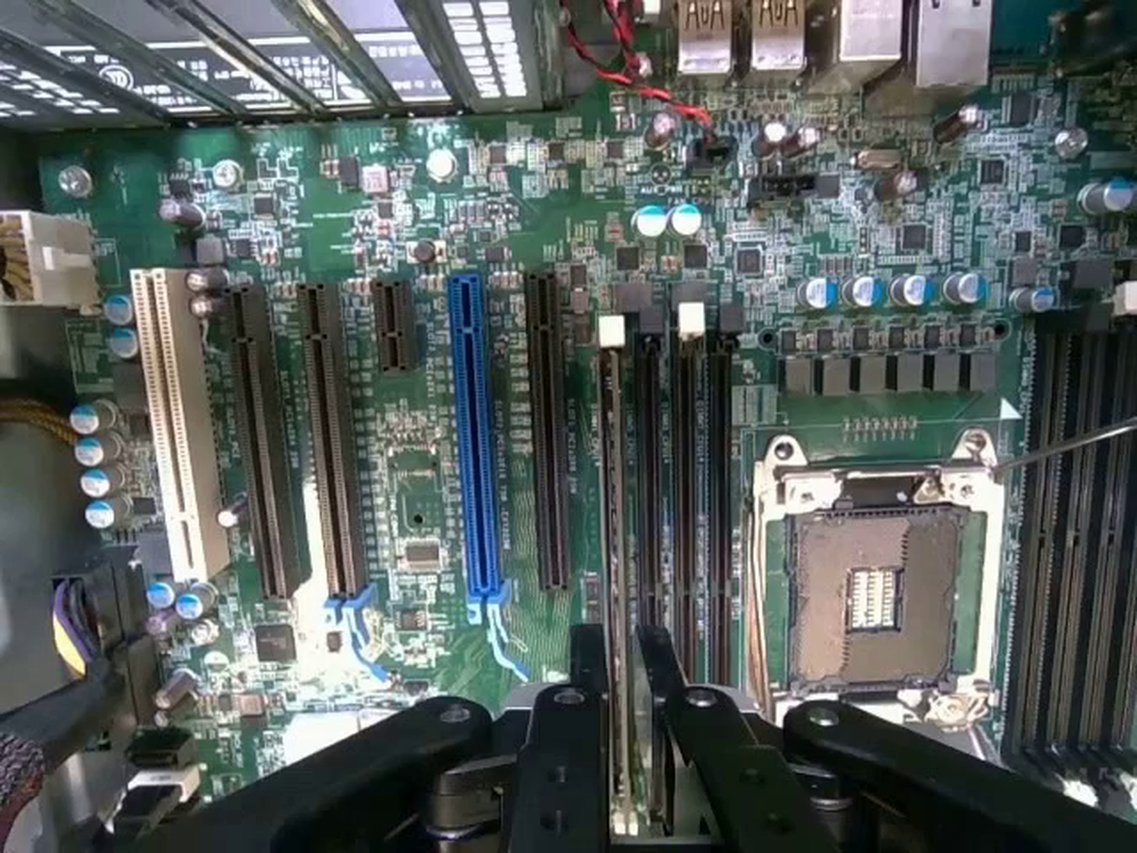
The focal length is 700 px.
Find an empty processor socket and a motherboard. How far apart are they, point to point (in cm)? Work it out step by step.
Empty processor socket: pixel (874, 596), depth ≈ 21.0 cm
Motherboard: pixel (429, 500), depth ≈ 20.7 cm
Gap across the image ≈ 13.7 cm
Depth gap = 21.0 - 20.7 = 0.3 cm
Total distance = sqrt(gap across the image^2 + depth gap^2) = sqrt(13.7^2 + 0.3^2) = 13.7 cm
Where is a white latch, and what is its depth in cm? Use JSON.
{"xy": [613, 331], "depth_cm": 18.0}
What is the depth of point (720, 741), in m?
0.093
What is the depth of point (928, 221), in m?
0.192
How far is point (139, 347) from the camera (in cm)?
19.0
